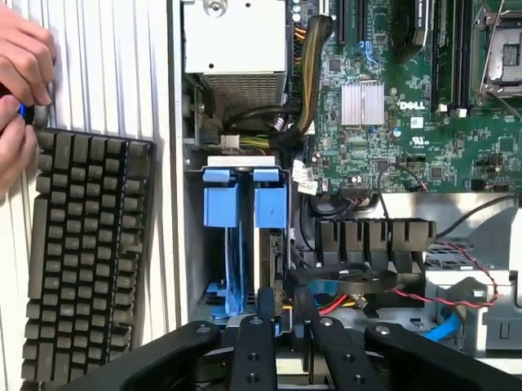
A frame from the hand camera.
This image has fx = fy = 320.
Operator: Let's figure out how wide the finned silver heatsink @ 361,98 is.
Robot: 4.4 centimeters.
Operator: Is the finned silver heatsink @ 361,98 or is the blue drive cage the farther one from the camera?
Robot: The finned silver heatsink.
